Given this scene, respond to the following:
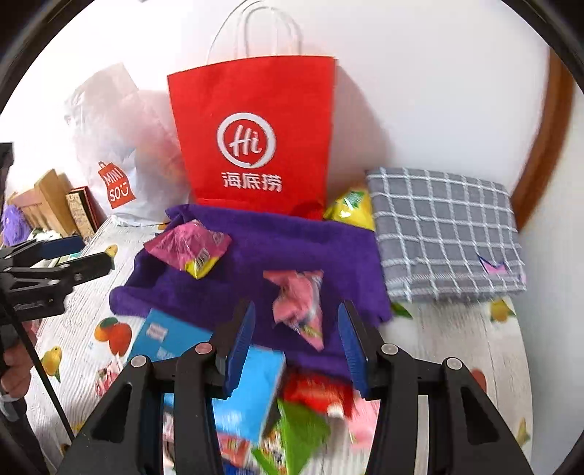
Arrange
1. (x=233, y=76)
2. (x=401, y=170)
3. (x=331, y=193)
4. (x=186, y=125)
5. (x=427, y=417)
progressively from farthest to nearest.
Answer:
(x=331, y=193)
(x=401, y=170)
(x=186, y=125)
(x=233, y=76)
(x=427, y=417)

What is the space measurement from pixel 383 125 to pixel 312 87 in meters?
0.177

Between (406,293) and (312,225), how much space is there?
170 mm

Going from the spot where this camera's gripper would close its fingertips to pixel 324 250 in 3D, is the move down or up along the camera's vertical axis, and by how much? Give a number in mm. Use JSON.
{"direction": "up", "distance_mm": 33}

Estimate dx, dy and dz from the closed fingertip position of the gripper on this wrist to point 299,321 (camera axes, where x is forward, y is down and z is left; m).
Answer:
(0.102, 0.041, -0.002)

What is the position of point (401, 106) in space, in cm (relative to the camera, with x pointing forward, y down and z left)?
(29.6, -24.2, -17.8)

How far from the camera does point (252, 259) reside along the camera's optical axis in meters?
0.330

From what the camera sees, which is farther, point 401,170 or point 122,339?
point 401,170

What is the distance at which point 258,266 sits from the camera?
32.2 centimetres

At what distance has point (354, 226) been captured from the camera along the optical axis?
13.20 inches

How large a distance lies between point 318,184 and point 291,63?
17.4 centimetres

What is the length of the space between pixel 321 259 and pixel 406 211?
15.8cm

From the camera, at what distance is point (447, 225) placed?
321 mm

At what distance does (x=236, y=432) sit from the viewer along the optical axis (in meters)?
0.133

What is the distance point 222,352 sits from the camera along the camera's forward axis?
72 millimetres

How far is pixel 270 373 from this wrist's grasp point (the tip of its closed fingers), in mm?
85

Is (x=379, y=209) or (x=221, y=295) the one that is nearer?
(x=221, y=295)

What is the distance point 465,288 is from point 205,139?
437 mm

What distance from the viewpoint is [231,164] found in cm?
30.7

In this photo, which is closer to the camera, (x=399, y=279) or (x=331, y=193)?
(x=399, y=279)

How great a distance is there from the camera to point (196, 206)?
36.8 cm

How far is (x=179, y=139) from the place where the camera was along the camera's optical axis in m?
0.281

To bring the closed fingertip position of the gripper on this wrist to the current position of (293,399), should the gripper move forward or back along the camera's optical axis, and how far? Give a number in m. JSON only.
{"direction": "forward", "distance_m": 0.043}

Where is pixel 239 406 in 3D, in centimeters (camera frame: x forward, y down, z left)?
(14.7, 13.0, 4.7)

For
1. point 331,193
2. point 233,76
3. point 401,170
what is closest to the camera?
point 233,76

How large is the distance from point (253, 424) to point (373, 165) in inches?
16.79

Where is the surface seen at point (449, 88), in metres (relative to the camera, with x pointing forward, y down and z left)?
(0.244, -0.275, -0.262)
